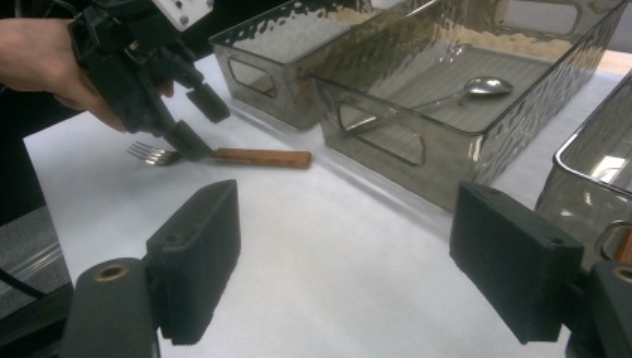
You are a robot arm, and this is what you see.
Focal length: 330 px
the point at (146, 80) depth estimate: 25.4 centimeters
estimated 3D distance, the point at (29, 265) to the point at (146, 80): 130.0 centimeters
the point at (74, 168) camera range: 36.6 centimeters
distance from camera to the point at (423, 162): 22.9 centimeters
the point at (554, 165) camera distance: 16.2 centimeters
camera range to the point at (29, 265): 113.6 centimeters
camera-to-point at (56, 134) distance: 43.1 centimeters
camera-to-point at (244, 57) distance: 34.1 centimeters
